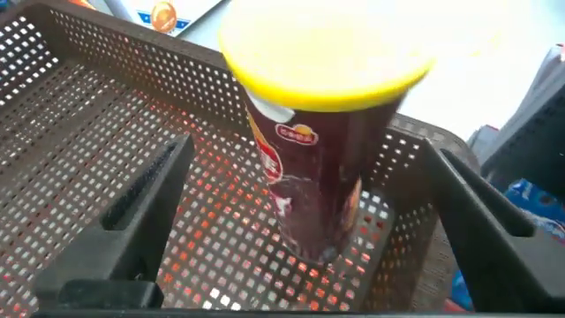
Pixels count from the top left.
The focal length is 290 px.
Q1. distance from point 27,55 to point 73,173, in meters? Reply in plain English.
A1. The distance from point 27,55 to point 73,173 is 0.194 meters.

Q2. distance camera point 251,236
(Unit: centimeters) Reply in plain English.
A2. In camera coordinates, point 251,236 has a depth of 27.3 centimeters.

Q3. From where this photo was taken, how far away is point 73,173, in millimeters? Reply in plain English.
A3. The z-distance from the camera to point 73,173 is 321 millimeters.

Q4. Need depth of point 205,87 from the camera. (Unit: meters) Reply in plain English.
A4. The z-distance from the camera to point 205,87 is 0.310 meters.

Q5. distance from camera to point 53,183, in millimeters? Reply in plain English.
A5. Point 53,183 sits 317 millimeters from the camera.

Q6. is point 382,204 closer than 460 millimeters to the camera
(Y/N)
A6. Y.

